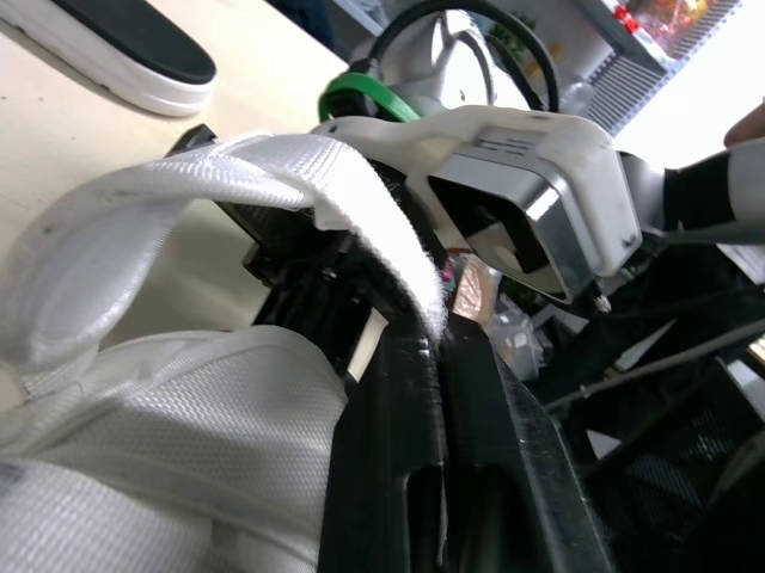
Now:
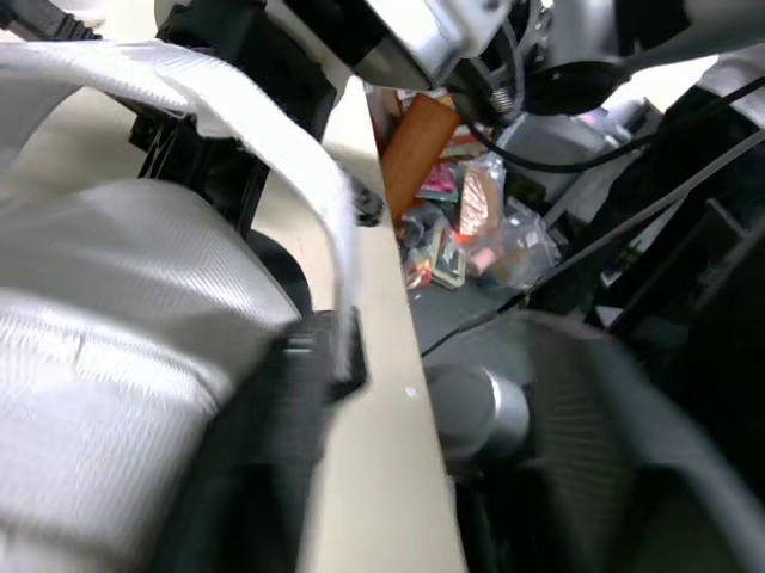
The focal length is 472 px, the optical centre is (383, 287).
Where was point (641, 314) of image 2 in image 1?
[639, 451]
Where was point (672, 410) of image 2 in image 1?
on the gripper
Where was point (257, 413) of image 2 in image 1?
on the gripper
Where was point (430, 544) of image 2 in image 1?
out of view
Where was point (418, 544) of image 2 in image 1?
out of view
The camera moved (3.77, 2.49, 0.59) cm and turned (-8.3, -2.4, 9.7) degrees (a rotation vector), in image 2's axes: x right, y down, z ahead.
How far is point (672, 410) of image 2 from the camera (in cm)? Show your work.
In image 1: it moves with the camera, so can't triangulate
Estimated depth ≈ 6.5 cm
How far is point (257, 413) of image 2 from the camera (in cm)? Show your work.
In image 1: it moves with the camera, so can't triangulate
Estimated depth ≈ 6.4 cm
